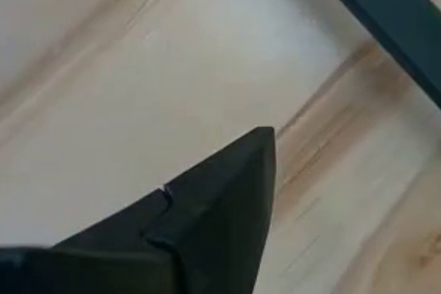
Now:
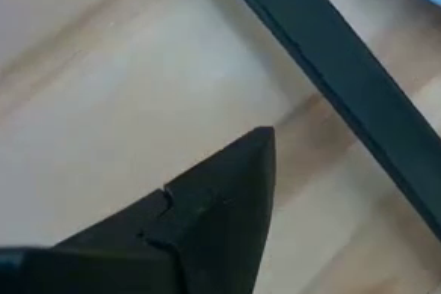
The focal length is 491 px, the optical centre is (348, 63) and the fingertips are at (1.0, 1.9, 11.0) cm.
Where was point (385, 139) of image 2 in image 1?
out of view
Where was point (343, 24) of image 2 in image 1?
out of view
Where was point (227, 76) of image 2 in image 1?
[276, 33]
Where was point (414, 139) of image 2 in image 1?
out of view
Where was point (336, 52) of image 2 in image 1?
out of view
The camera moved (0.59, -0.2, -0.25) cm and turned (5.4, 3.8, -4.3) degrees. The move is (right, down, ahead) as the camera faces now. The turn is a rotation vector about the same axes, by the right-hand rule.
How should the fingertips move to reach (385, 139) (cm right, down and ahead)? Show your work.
In image 1: out of view, so can't triangulate
Depth by eye: about 13.3 cm
Right of the camera = (x - centre x) * depth / focal length = (385 - 348) * 13.3 / 491 = 1.0 cm
Down from the camera = (y - centre y) * depth / focal length = (139 - 63) * 13.3 / 491 = 2.1 cm
Offset = (right, down, depth) - fingertips = (1.0, 2.1, 13.3) - (1.0, 1.9, 11.0) = (0.0, 0.2, 2.3) cm
If I closed now, would that point be between the fingertips? no
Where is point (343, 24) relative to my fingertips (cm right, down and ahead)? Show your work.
In image 1: out of view, so can't triangulate
Depth by eye: about 12.8 cm
Right of the camera = (x - centre x) * depth / focal length = (343 - 348) * 12.8 / 491 = -0.1 cm
Down from the camera = (y - centre y) * depth / focal length = (24 - 63) * 12.8 / 491 = -1.0 cm
Offset = (right, down, depth) - fingertips = (-0.1, -1.0, 12.8) - (1.0, 1.9, 11.0) = (-1.1, -2.9, 1.8) cm
If I closed now, would that point be between the fingertips? no
